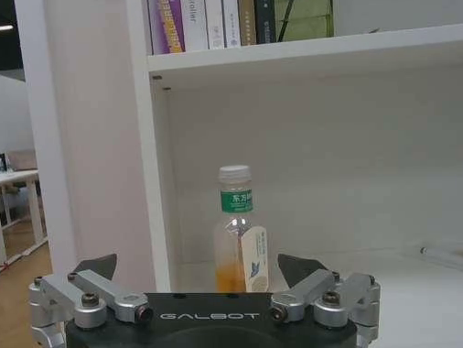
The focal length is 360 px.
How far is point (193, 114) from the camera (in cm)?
66.3
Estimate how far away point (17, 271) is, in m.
2.869
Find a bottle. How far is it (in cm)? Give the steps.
Location: (240, 240)
Edges: (215, 229), (264, 228)
Span in pixels = sqrt((264 - 215)**2 + (229 - 228)**2) = 49 px
Physical span ~ 6.2 cm
Distance from the camera = focal length * physical span / span in pixels = 360 * 6.2 / 49 = 45.6 cm
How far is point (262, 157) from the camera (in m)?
0.668
